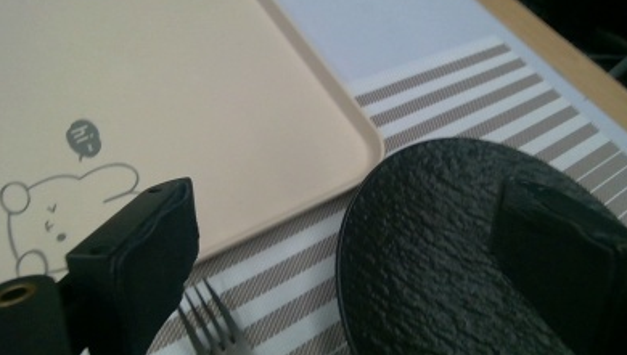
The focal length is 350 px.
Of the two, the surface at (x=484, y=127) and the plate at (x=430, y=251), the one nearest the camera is the plate at (x=430, y=251).
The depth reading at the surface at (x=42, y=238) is 192 millimeters.
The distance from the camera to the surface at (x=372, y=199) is 218 millimeters.
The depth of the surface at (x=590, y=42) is 1496 millimeters.
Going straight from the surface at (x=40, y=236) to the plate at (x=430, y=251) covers 227 millimeters.
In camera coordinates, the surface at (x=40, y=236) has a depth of 193 millimeters.
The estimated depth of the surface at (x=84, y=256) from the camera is 60 millimeters.
